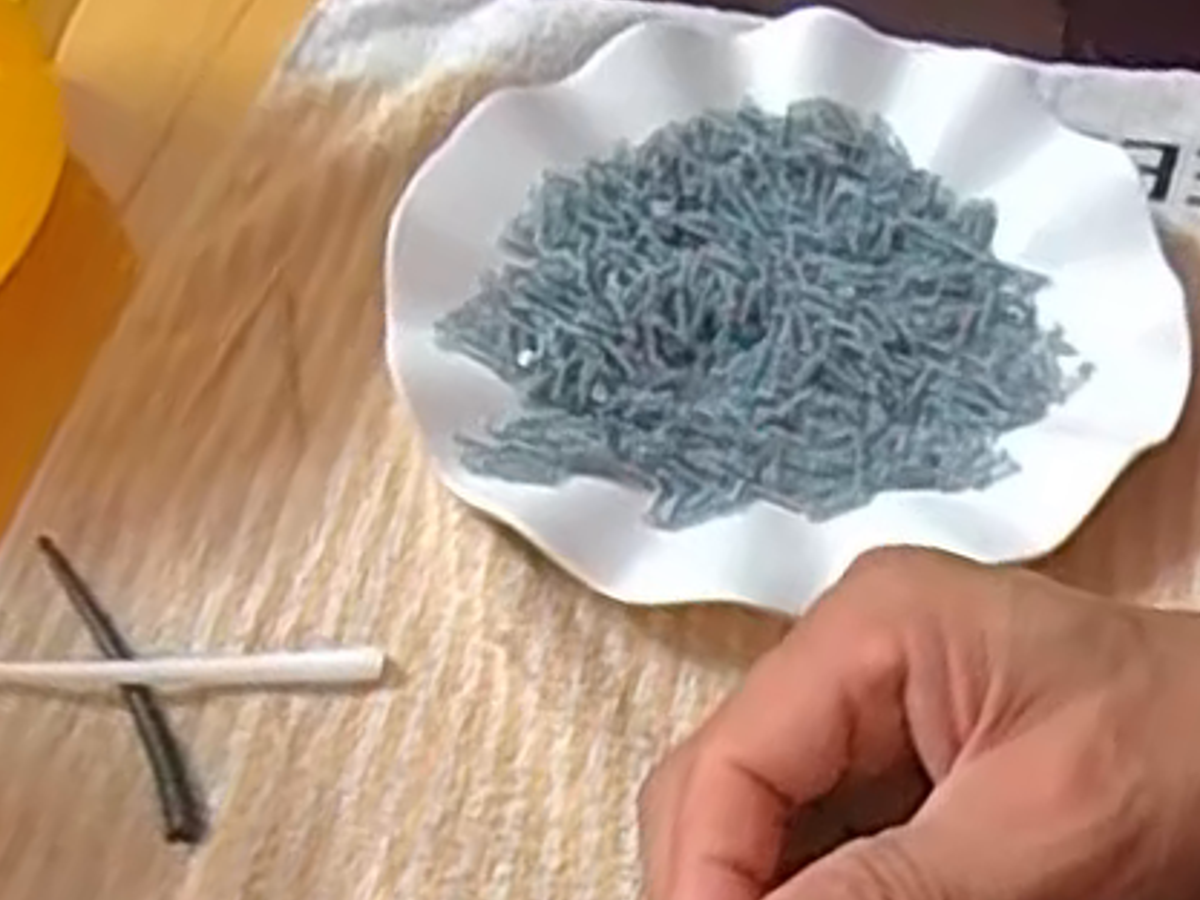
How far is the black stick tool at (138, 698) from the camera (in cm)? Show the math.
Edge pixels: (52, 540), (188, 845)
Real size parallel to the image plane ≈ 7.1 cm
Size in pixels = sqrt((188 - 52)^2 + (845 - 540)^2) = 334 px
Focal length ≈ 1750 px
Depth = focal length * real size / size in pixels = 1750 * 7.1 / 334 = 37.2 cm
